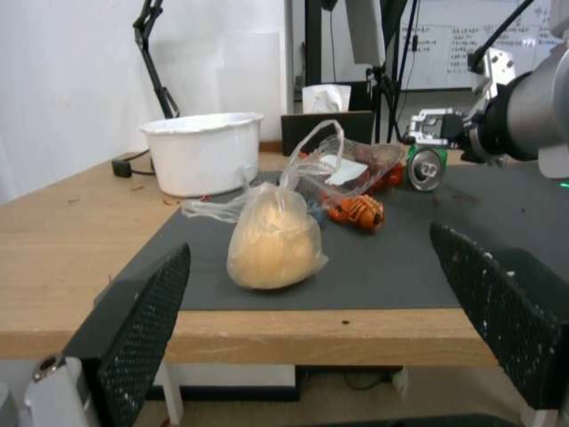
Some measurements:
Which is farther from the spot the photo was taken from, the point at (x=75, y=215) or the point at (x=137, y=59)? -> The point at (x=137, y=59).
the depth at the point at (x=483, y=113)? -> Approx. 12.6 inches.
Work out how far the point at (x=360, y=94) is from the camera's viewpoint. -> Approx. 96.4 inches.
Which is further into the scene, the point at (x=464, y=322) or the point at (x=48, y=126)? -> The point at (x=48, y=126).
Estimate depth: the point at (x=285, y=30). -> Approx. 30.6 inches.
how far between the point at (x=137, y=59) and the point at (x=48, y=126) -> Approx. 13.3 inches.
